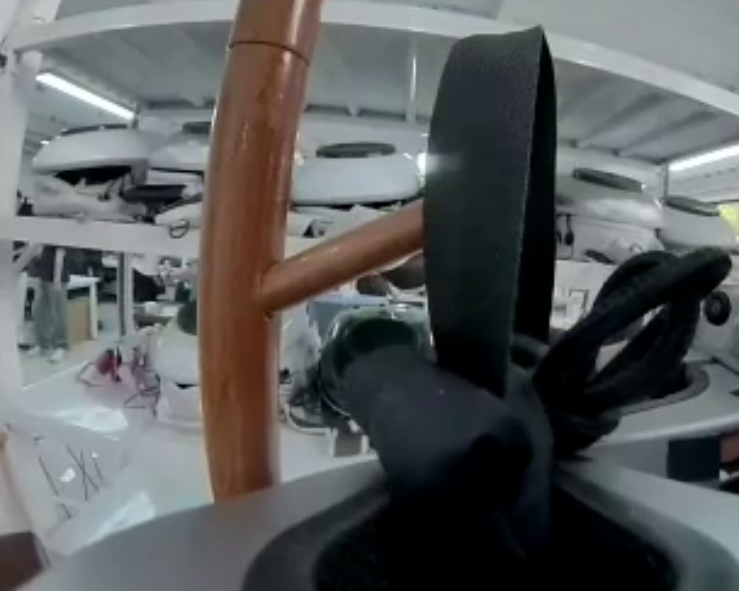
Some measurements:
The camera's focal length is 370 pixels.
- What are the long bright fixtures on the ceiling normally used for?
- Lighting the room
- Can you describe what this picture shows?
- A close-up view of a brown wooden-looking pole with a side branch next to a black strap and bundled dark material, with white shelves holding rounded white objects in a bright workshop-like room behind.
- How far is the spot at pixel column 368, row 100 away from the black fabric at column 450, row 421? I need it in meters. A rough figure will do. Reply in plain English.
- It comes to 1.22 m.
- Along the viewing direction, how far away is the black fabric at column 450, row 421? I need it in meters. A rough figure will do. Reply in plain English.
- I'd say 0.08 m.
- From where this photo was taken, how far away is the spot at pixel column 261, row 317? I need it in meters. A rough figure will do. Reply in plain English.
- Maybe 0.14 m.
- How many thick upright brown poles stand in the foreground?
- There is one thick upright brown pole in the foreground.
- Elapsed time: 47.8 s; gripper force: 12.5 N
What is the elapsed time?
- The elapsed time is 47.8 s.
